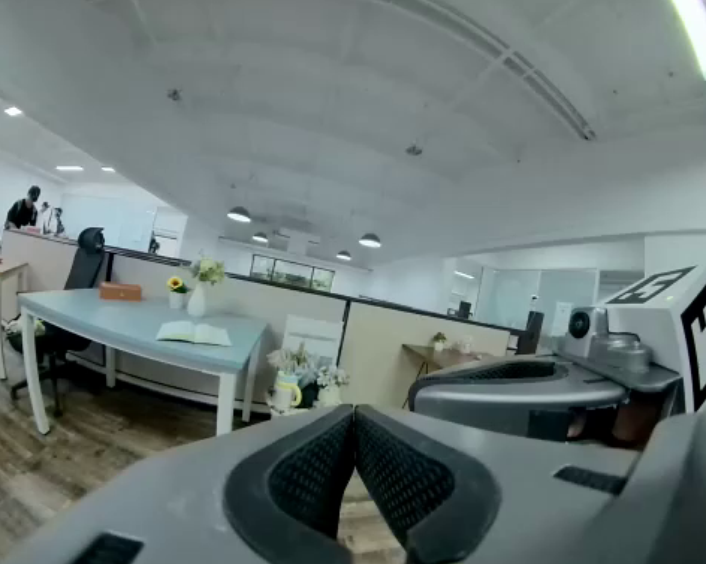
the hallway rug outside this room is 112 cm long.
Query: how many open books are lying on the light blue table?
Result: just one
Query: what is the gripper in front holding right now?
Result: nothing
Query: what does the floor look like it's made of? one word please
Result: wood
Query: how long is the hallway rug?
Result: 112 cm
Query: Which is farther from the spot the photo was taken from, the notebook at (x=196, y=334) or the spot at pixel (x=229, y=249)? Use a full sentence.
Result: Checking the notebook at (x=196, y=334) against the spot at pixel (x=229, y=249), the farther from the camera turns out to be the spot at pixel (x=229, y=249).
